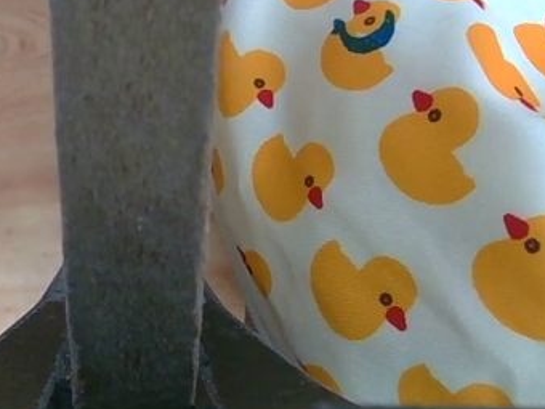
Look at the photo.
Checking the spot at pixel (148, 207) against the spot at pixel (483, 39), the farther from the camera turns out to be the spot at pixel (483, 39).
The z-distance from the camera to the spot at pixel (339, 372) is 0.197 metres.
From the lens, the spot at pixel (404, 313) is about 0.197 metres away.
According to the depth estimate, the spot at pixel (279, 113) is 0.204 metres from the camera.
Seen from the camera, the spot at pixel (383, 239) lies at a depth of 0.199 metres.
